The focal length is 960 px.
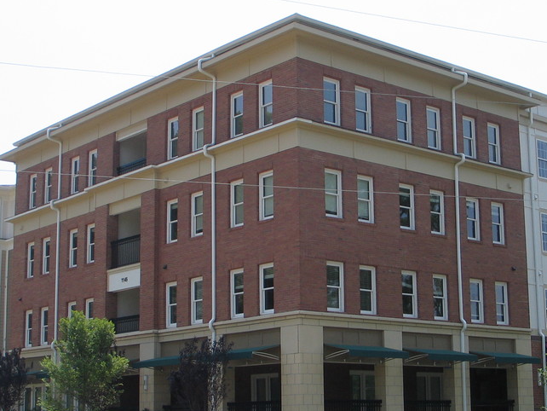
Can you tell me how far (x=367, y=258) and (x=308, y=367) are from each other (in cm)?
475

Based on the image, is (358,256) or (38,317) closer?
(358,256)

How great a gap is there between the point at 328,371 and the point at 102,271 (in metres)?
11.8

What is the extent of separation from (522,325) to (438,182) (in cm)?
702

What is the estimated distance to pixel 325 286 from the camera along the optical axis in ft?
104

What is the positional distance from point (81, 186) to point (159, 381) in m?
10.7

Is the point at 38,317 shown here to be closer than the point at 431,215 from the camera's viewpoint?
No

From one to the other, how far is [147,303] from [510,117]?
1690 cm

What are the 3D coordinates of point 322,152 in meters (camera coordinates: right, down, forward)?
(1.67, -1.81, 32.54)

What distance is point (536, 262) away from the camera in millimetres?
40028

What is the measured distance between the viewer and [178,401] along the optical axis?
35.3 metres

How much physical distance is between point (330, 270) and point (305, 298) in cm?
172

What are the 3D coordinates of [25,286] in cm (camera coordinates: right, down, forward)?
(-1186, 391, 4666)

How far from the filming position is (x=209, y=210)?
3539cm

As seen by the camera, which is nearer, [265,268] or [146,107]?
[265,268]

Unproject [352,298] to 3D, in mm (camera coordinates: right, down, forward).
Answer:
(2663, 3152, 32208)

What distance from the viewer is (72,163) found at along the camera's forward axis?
146ft

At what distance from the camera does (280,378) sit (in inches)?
1299

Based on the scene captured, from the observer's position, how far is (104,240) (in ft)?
135

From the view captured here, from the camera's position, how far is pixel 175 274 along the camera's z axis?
120ft

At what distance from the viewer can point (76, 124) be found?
43.0m
